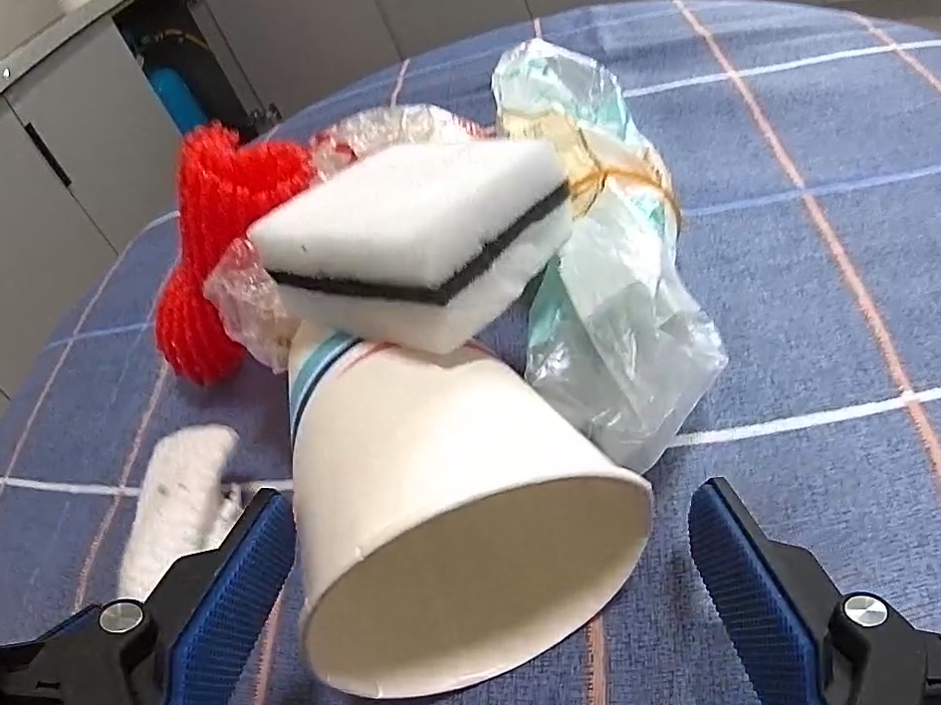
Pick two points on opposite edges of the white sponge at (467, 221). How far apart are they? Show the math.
True span ~ 7.2 cm
Opposite edges: (295, 318), (564, 167)
Apparent span = sqrt((564 - 295)**2 + (318 - 167)**2) = 308 px
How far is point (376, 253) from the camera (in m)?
0.12
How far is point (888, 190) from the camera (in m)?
0.18
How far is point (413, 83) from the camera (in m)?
0.35
